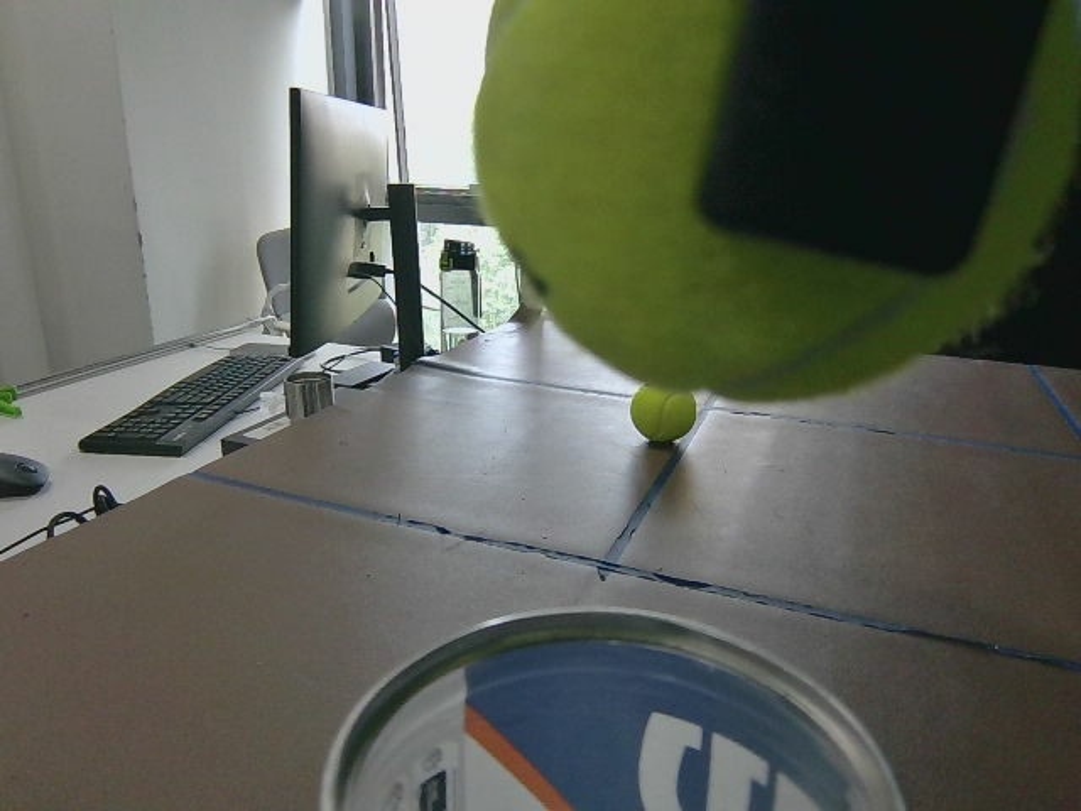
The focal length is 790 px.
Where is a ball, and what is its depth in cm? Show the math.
Location: (662, 414)
Edges: (631, 410), (694, 421)
Apparent size = √((694 − 631)² + (421 − 410)²) = 64 px
Real size ≈ 6.5 cm
Depth = focal length × real size ÷ apparent size = 790 × 6.5 ÷ 64 = 80.2 cm
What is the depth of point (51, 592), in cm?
53.0
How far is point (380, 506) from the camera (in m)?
0.665
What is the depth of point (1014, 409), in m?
0.950
